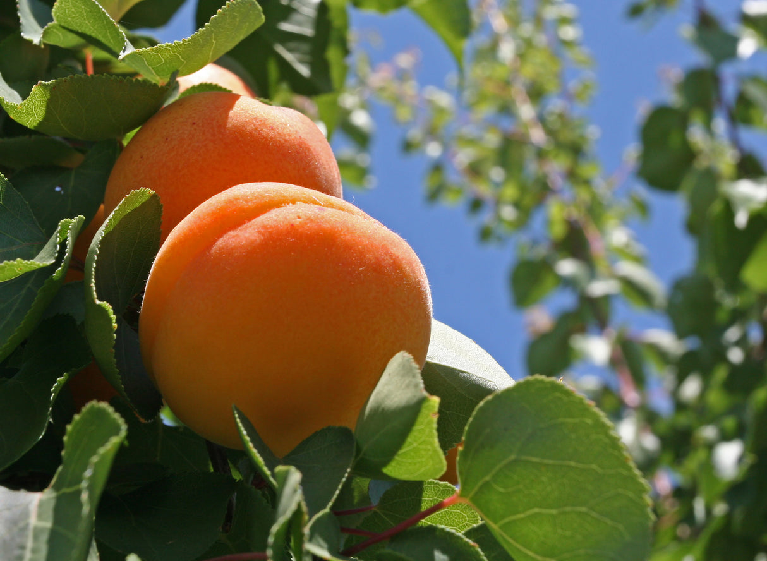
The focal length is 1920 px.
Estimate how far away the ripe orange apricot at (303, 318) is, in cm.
32.2
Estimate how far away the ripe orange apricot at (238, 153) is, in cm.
34.7
